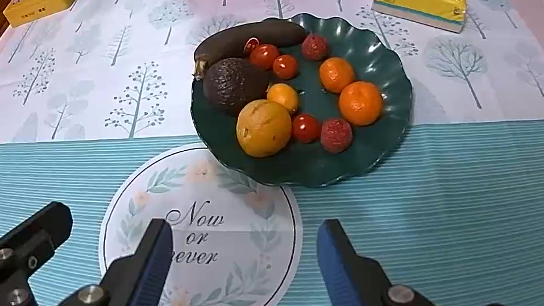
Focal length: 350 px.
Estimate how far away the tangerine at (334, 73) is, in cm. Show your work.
True size: about 3.8 cm
Opposite edges: (322, 85), (348, 62)
Size in the image = sqrt((348 - 322)^2 + (85 - 62)^2) = 35 px
Depth = focal length * true size / size in the image = 350 * 3.8 / 35 = 38.0 cm
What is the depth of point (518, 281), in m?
0.229
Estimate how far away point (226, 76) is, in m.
0.350
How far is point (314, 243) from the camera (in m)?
0.296
